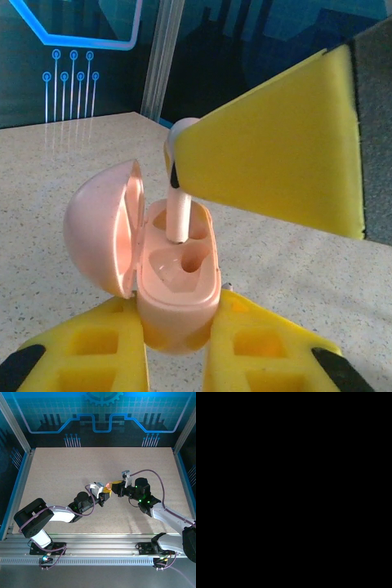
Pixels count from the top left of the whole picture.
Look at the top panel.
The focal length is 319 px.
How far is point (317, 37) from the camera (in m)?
0.552
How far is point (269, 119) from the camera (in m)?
0.061
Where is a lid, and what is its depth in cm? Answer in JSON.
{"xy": [103, 230], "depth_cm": 6.6}
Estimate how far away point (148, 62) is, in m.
0.745
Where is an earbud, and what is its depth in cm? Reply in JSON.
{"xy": [178, 205], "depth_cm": 8.5}
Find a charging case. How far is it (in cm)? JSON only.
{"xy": [176, 286], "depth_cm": 7.7}
